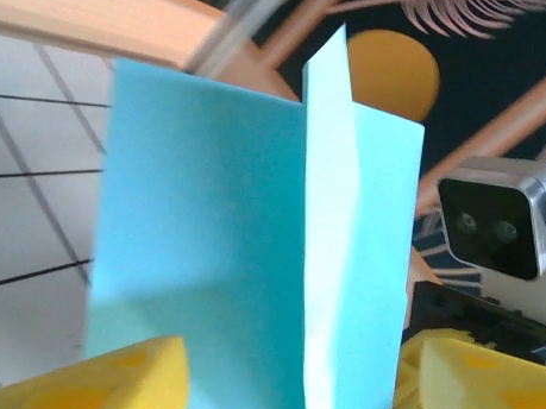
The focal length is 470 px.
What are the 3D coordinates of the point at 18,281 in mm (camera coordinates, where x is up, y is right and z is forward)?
(-59, -196, 373)

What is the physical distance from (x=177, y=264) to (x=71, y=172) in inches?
15.97

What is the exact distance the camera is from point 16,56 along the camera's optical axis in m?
0.53

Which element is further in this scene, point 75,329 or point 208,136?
point 75,329

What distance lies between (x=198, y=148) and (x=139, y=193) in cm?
1.8

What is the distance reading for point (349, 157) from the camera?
0.11 metres

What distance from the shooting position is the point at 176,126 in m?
0.12

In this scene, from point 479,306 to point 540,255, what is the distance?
40mm

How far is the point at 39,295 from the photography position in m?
0.38

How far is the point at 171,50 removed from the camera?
0.80 metres

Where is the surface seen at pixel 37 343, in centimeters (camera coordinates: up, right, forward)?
(-10.1, -17.2, 35.4)

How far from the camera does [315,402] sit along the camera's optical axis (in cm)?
12.8

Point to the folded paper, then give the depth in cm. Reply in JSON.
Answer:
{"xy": [262, 258], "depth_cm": 12.6}

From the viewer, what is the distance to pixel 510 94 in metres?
0.63

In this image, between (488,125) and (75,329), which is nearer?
(75,329)

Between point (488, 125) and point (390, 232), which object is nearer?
point (390, 232)

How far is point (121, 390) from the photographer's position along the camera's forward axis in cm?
7.2

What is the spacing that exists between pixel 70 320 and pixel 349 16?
1.981 feet
